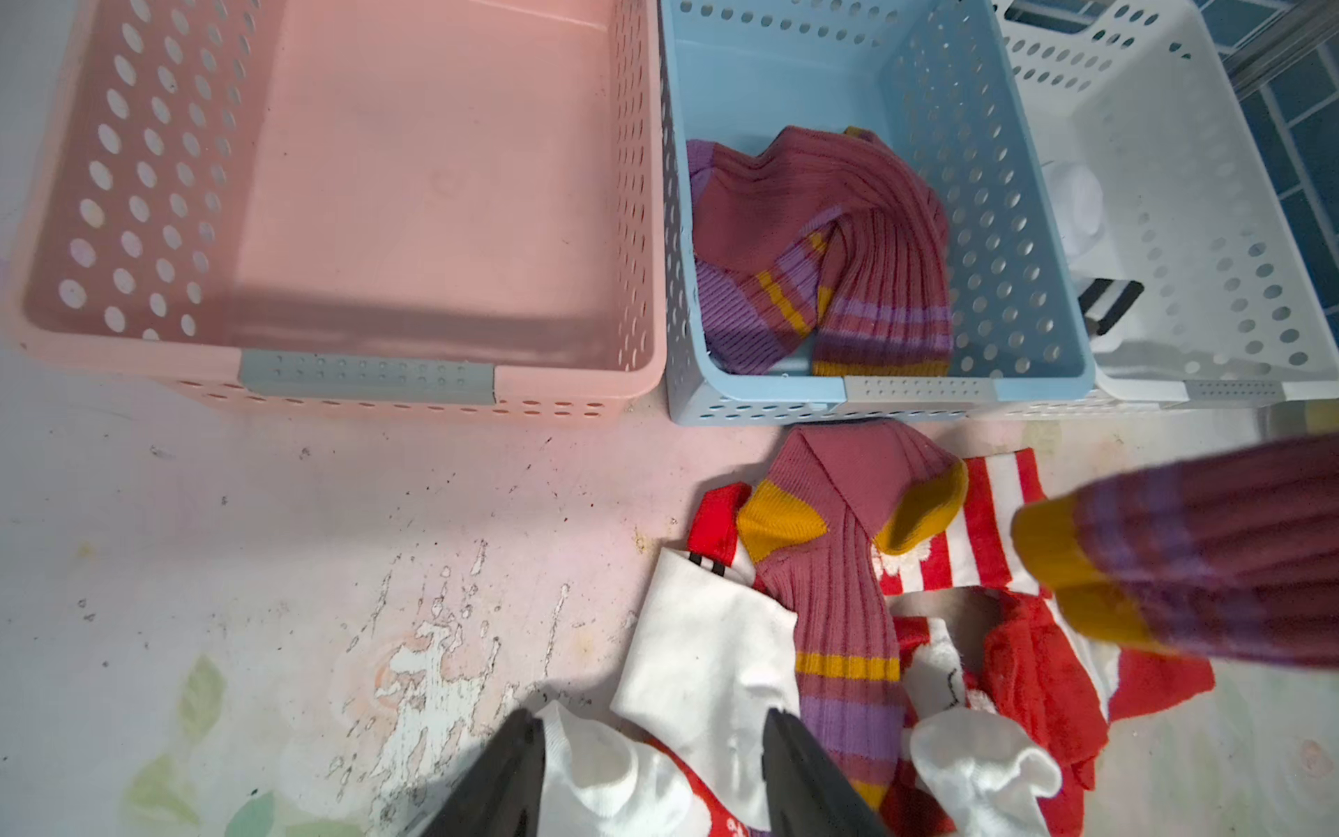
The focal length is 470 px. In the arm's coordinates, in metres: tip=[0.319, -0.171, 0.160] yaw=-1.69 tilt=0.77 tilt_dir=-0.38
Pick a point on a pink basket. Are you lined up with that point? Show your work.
Pink basket: pixel (362, 376)
Going straight down, the gripper lands at: (582, 636)
Error right in the image ≈ -0.086 m
Error up in the image ≈ 0.087 m
Image right, in the arm's axes = (cos(yaw), sin(yaw)) = (cos(-1.69), sin(-1.69)) = (-0.119, -0.993)
Image up, in the arm's axes = (-sin(yaw), cos(yaw)) = (0.993, -0.119)
Move = error right × image right + error up × image up = -0.086 × (-0.119, -0.993) + 0.087 × (0.993, -0.119) = (0.097, 0.075) m
Goal = tip + move = (0.319, -0.171) + (0.097, 0.075) = (0.416, -0.096) m
Distance to move = √(0.097² + 0.075²) = 0.123 m
Lined up (within 0.02 m)? 0.123 ≥ 0.02, so no
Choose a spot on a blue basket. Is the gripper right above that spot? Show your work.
Blue basket: pixel (1014, 217)
Going straight down, the gripper lands at: (582, 636)
Error right in the image ≈ 0.228 m
Error up in the image ≈ 0.213 m
Image right, in the arm's axes = (cos(yaw), sin(yaw)) = (cos(-1.69), sin(-1.69)) = (-0.119, -0.993)
Image up, in the arm's axes = (-sin(yaw), cos(yaw)) = (0.993, -0.119)
Move = error right × image right + error up × image up = 0.228 × (-0.119, -0.993) + 0.213 × (0.993, -0.119) = (0.184, -0.252) m
Goal = tip + move = (0.319, -0.171) + (0.184, -0.252) = (0.503, -0.423) m
Distance to move = √(0.184² + (-0.252)²) = 0.312 m
Lined up (within 0.02 m)? 0.312 ≥ 0.02, so no
